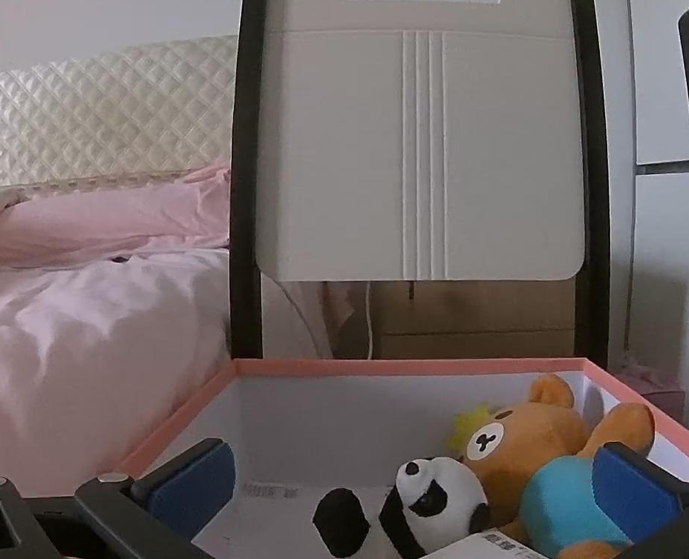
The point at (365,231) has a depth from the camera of 484 millimetres.
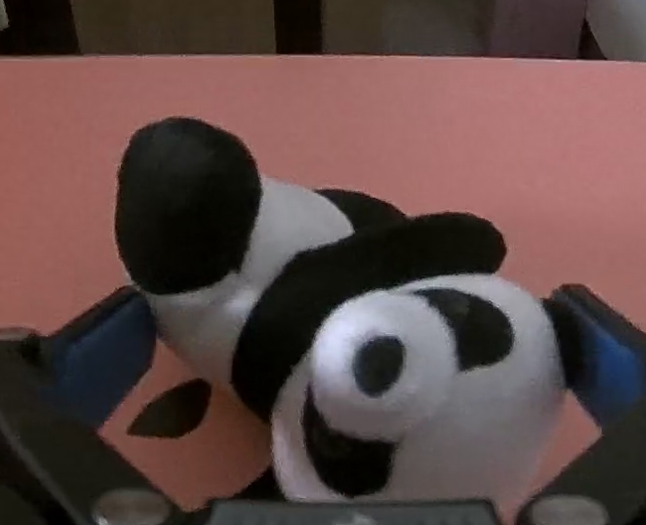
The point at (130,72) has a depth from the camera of 289 millimetres.
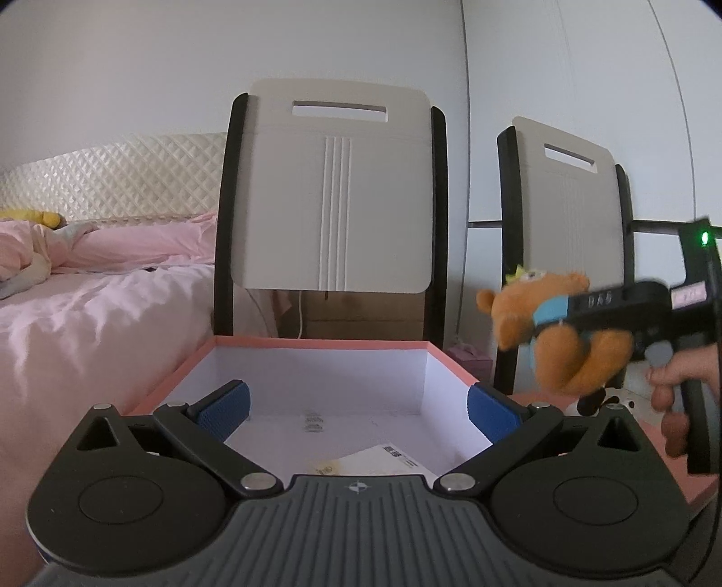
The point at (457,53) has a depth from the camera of 1266 millimetres.
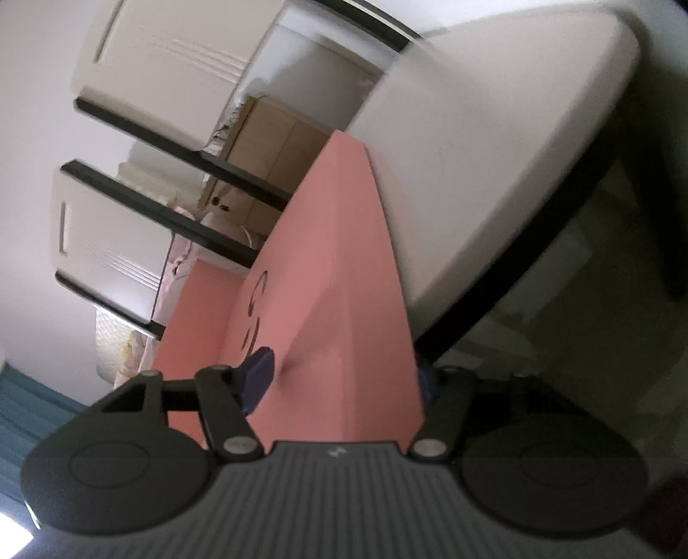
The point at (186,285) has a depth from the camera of 481 millimetres.
